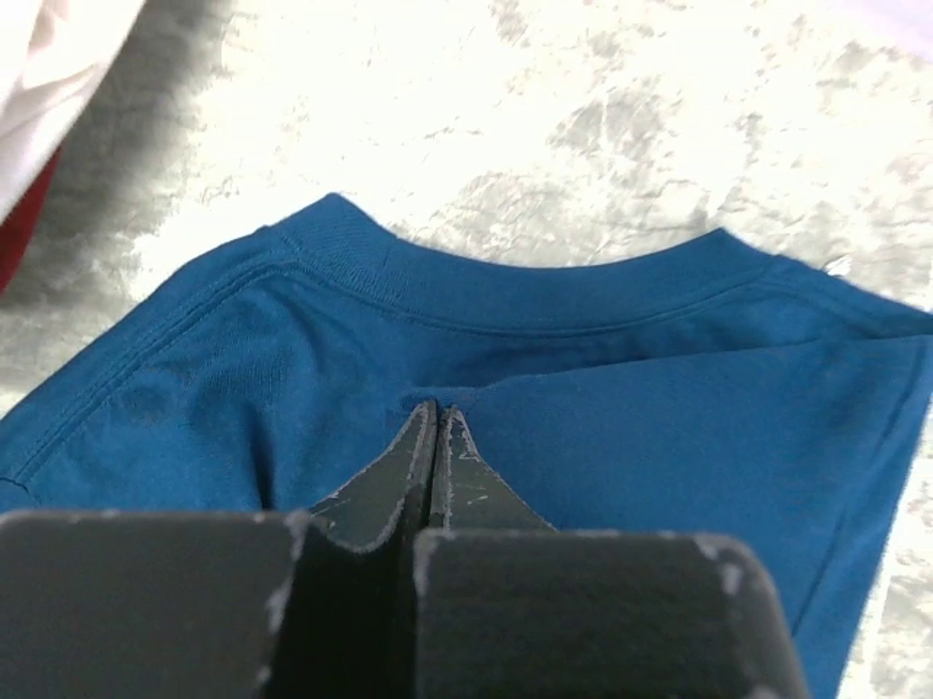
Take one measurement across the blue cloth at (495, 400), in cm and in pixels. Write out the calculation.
Physical span ≈ 28.8 cm
Edge pixels: (126, 316), (898, 493)
Span in the image = sqrt((898 - 126)^2 + (493 - 316)^2) = 792 px
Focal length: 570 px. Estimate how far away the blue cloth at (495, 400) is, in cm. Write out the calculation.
Distance = focal length * physical span / span in the image = 570 * 28.8 / 792 = 20.7 cm
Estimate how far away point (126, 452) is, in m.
0.18
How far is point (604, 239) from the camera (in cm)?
20.9
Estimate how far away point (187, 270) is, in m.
0.19
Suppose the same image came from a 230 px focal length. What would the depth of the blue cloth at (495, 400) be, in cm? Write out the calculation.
Distance = focal length * physical span / span in the image = 230 * 28.8 / 792 = 8.4 cm
